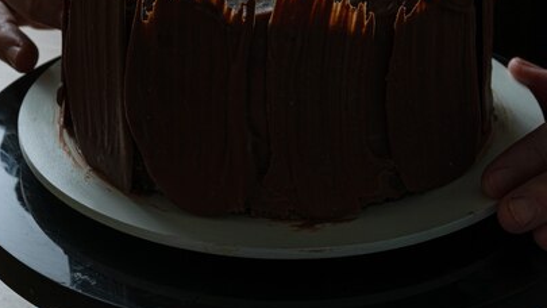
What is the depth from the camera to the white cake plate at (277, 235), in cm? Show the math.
Opposite edges: (16, 124), (542, 124)
Real size parallel to the image plane ≈ 33.6 cm
Size in pixels = 542 - 16 = 526 px
Focal length ≈ 1160 px
Depth = focal length × real size / size in pixels = 1160 × 33.6 / 526 = 74.1 cm
